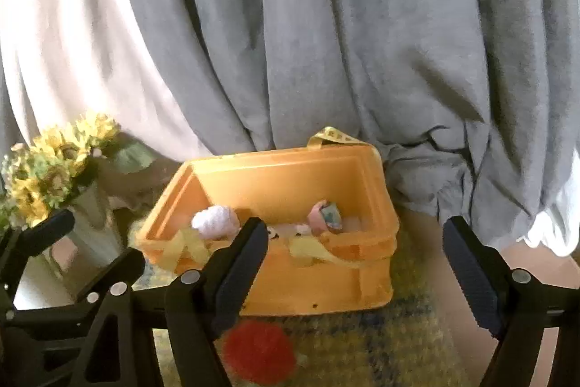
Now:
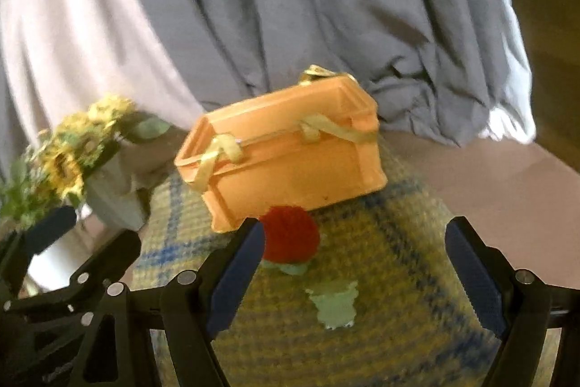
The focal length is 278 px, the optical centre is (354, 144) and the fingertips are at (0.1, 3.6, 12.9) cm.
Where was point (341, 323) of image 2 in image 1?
out of view
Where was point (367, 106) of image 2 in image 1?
[384, 229]
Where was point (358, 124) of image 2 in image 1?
[367, 252]
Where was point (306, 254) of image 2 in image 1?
[278, 382]
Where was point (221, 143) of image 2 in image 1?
[187, 243]
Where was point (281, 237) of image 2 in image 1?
[250, 359]
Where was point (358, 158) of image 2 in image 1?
[361, 280]
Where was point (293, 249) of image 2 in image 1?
[262, 374]
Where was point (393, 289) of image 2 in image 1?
out of view
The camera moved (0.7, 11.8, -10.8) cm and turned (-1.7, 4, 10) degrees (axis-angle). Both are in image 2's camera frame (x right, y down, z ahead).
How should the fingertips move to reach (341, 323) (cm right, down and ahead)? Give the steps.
Same point in image 1: out of view, so can't triangulate
Estimated depth ≈ 23.8 cm
Right of the camera ≈ -1.3 cm
Down from the camera ≈ 18.1 cm
Offset = (right, down, depth) - fingertips = (-1.3, 18.1, 23.8) - (0.1, 3.6, 12.9) = (-1.4, 14.5, 10.9) cm
If I closed now, would that point be between the fingertips? no
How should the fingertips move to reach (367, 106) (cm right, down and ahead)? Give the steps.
Same point in image 1: (384, 229)
Lens distortion: small
Corrected for the turn = (384, 229) rotated by (1.7, -4, -10) degrees = (378, 215)
Parallax in y = 215 - 106 = 109 px
Pixels from centre = 215 - 144 = 71 px
Depth = (focal length * move down - pixels from centre * move ahead) / parallax = (278 * 11.8 - 71 * (-10.8)) / 109 = (3280.4 - (-766.8)) / 109 = 4047.2 / 109 = 37.1 cm
Right of the camera = (x - centre x) * depth / focal length = (367 - 354) * 37.1 / 278 = 1.7 cm
Down from the camera = (y - centre y) * depth / focal length = (106 - 144) * 37.1 / 278 = -5.1 cm
Offset = (right, down, depth) - fingertips = (1.7, -5.1, 37.1) - (0.1, 3.6, 12.9) = (1.6, -8.7, 24.2) cm
If I closed now, would that point be between the fingertips? no
